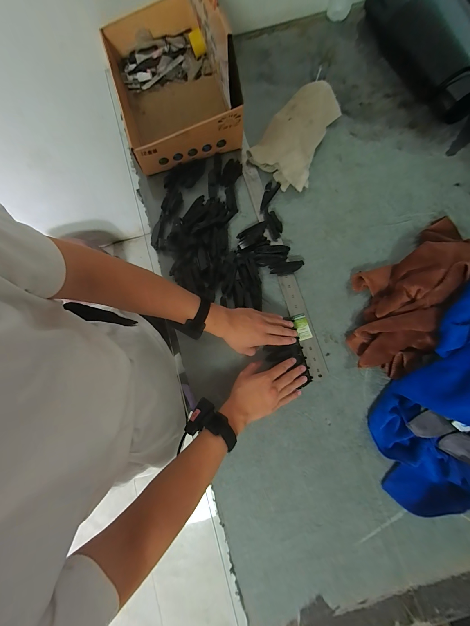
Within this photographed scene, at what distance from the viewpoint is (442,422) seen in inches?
18.49

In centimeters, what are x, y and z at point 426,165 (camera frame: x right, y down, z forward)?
(52.0, -40.0, 72.6)

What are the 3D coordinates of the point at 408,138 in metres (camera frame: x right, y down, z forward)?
(0.482, -0.488, 0.748)

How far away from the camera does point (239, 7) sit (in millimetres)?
832

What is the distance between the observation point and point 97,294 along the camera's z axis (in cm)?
34.3

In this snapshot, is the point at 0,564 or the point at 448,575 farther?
the point at 448,575

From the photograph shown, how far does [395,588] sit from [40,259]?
0.822 m

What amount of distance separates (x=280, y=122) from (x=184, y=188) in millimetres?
304

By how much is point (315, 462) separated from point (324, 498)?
70 millimetres

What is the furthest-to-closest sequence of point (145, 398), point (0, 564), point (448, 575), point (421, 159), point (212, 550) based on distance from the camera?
point (212, 550) → point (421, 159) → point (448, 575) → point (145, 398) → point (0, 564)

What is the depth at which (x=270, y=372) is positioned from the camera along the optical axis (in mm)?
508

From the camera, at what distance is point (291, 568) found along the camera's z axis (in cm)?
48.4

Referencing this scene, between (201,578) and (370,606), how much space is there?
1.169m

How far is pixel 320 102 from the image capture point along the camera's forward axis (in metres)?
0.699

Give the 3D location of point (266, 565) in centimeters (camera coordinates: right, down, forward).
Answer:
(6.2, 50.3, 48.2)

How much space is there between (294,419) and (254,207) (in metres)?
0.529

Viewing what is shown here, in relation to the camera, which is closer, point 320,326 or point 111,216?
point 320,326

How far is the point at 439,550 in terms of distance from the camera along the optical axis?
49.2 centimetres

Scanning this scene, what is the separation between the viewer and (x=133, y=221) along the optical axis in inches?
60.03

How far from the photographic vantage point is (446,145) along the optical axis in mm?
748

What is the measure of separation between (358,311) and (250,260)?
0.285m

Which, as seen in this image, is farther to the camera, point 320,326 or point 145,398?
point 320,326

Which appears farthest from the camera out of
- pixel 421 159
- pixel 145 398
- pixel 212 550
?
pixel 212 550
